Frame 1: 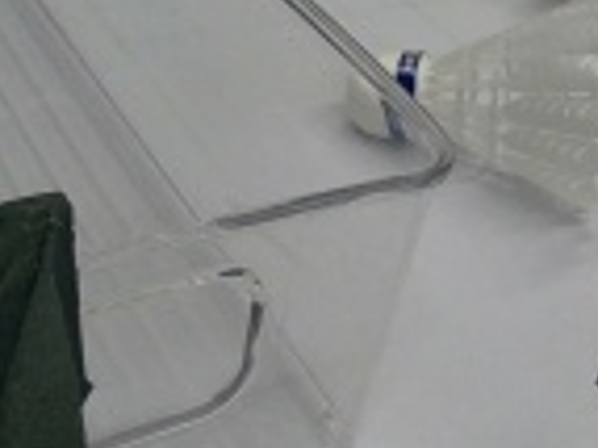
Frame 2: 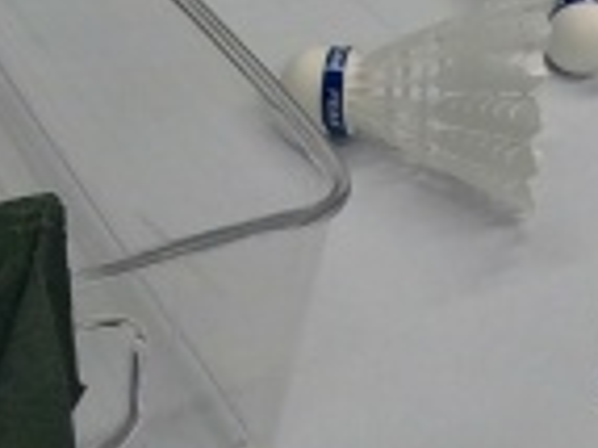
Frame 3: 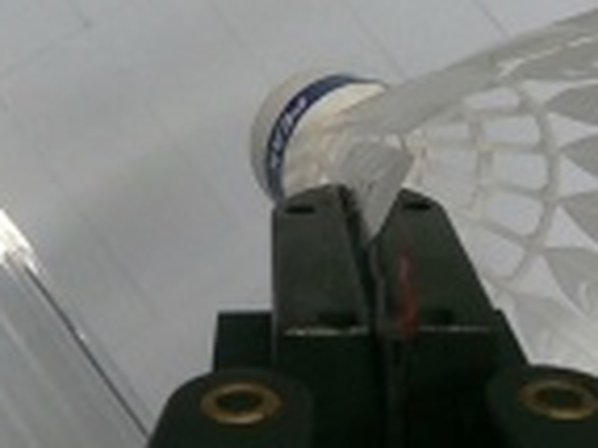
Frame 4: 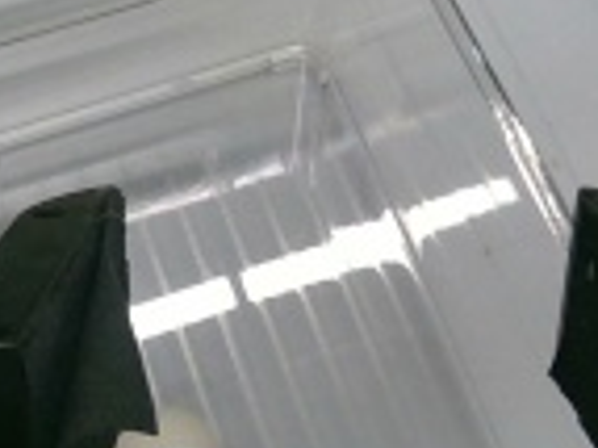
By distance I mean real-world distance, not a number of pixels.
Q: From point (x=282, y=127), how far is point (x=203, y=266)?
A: That's roughly 4.4 cm.
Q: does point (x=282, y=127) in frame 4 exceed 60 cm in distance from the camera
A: No.
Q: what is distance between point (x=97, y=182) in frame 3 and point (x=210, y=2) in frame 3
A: Roughly 5.8 cm in a straight line.
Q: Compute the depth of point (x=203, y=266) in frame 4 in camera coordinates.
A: 22.4 cm, roughly.
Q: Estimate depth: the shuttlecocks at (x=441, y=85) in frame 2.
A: I'd say 24.7 cm.
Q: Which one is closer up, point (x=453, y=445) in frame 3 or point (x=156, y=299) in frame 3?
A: Pretty sure it's point (x=453, y=445) in frame 3.
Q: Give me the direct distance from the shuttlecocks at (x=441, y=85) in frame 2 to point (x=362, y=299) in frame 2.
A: Roughly 6.3 cm in a straight line.
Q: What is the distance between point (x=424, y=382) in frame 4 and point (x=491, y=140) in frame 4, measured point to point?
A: Estimated: 6.9 cm.
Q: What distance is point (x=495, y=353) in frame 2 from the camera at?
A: About 22.0 cm.
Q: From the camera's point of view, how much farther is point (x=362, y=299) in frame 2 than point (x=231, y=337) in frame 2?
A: Around 9.1 cm, I think.
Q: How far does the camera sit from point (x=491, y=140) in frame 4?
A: It's 24.3 cm away.
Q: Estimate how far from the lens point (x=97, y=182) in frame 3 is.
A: Depth: 22.7 cm.
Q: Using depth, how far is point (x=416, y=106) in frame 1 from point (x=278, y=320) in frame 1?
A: Roughly 4.2 cm.
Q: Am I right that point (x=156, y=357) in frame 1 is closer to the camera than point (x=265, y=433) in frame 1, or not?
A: No.
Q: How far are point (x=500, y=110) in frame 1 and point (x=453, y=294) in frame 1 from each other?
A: Roughly 5.8 cm in a straight line.
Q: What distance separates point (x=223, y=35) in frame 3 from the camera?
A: Its depth is about 24.3 cm.
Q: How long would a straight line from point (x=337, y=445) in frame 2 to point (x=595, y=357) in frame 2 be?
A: Around 7.6 cm, point to point.
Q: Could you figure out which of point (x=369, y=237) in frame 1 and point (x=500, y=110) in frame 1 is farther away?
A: Point (x=500, y=110) in frame 1 lies farther out.
